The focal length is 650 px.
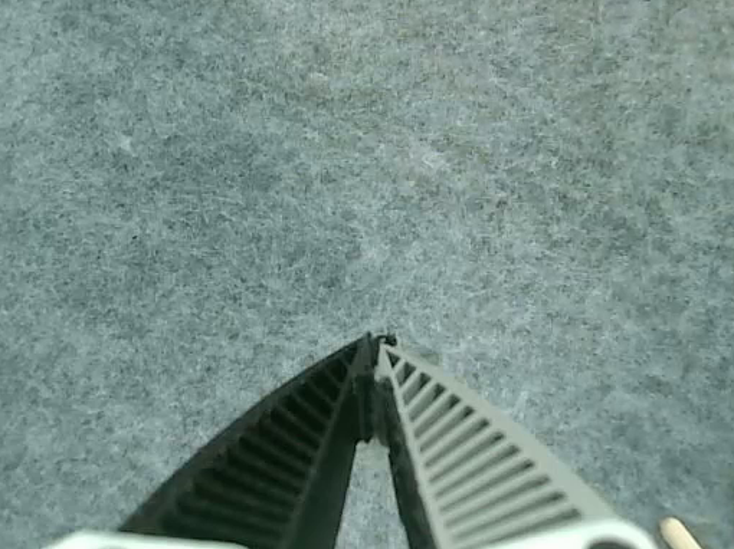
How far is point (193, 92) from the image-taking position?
193 mm

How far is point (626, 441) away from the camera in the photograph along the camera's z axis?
167 mm

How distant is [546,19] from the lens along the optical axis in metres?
0.19

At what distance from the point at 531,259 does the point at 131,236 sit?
0.369ft

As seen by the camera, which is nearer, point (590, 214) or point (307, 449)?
point (307, 449)

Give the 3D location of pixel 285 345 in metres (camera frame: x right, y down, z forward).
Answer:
(-0.022, 0.019, 0.179)

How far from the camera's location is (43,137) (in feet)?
0.64

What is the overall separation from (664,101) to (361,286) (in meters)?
0.10

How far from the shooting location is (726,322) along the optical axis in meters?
0.17

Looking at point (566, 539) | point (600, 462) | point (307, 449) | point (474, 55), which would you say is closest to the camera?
point (566, 539)

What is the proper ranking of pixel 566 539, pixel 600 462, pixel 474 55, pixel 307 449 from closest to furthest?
pixel 566 539, pixel 307 449, pixel 600 462, pixel 474 55

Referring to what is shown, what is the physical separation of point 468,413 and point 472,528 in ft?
0.08

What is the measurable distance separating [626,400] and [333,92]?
11.8 centimetres

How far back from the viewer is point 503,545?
7.6 centimetres

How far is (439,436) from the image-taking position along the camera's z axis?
10.1 centimetres

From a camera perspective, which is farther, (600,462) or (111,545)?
(600,462)

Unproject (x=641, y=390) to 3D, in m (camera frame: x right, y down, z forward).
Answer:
(0.072, 0.030, 0.169)

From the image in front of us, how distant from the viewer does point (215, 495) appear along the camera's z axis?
3.55 inches

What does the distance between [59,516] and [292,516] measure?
0.12 m

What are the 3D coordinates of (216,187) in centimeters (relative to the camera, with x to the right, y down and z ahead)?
(-4.3, -2.5, 18.8)

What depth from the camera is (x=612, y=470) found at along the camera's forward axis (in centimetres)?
16.6

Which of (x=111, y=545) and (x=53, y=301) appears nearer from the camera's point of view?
(x=111, y=545)

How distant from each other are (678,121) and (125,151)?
0.520ft
